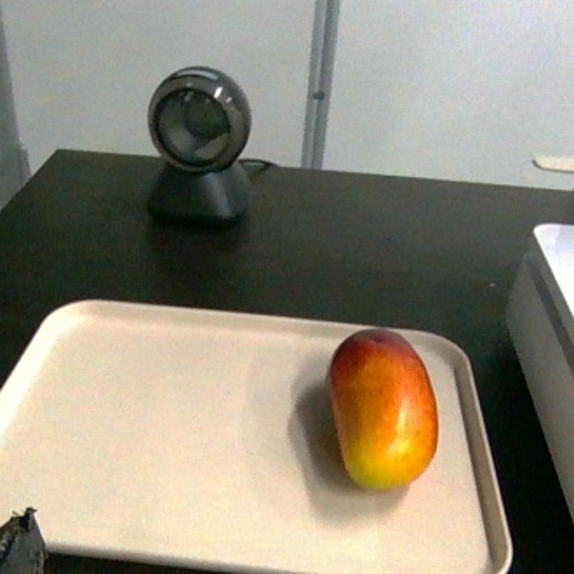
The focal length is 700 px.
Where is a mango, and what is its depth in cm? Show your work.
Pixel: (381, 407)
Endpoints: (332, 417), (435, 399)
Span in the image = √((435 - 332)² + (417 - 399)²) = 105 px
Real span ≈ 5.8 cm
Distance = focal length · real span / span in the image = 700 · 5.8 / 105 = 38.7 cm
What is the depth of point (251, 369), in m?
0.49
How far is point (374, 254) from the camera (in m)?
0.63
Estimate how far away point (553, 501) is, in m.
0.40
